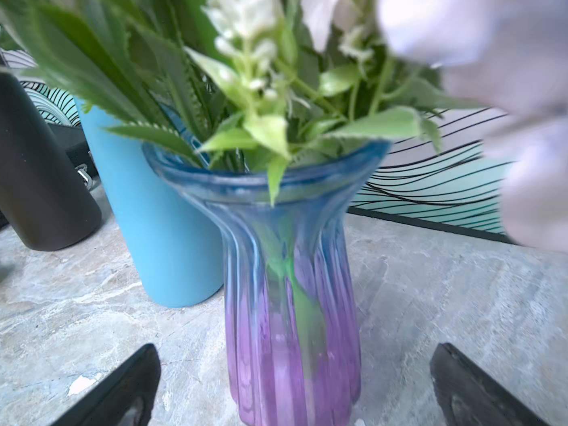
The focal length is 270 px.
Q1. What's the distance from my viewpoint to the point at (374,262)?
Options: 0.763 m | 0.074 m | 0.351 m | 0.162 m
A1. 0.351 m

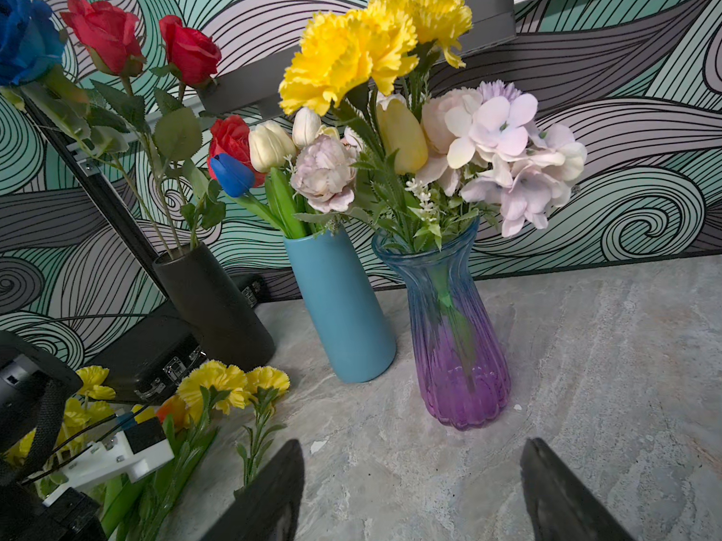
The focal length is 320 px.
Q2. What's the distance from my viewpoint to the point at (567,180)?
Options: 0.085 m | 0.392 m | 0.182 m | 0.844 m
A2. 0.182 m

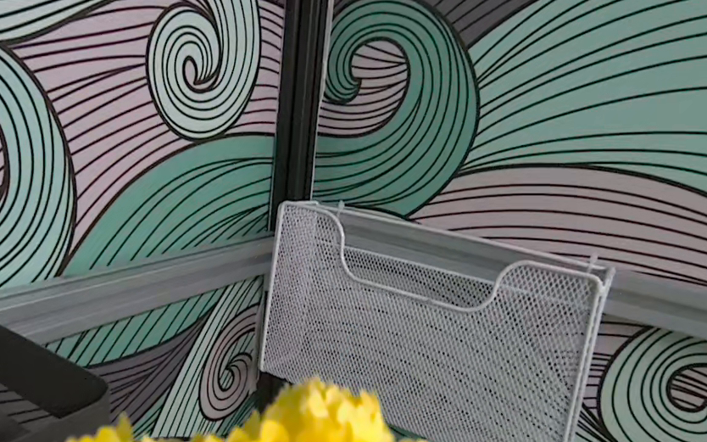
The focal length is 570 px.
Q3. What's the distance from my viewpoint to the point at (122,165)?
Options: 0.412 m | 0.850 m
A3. 0.412 m

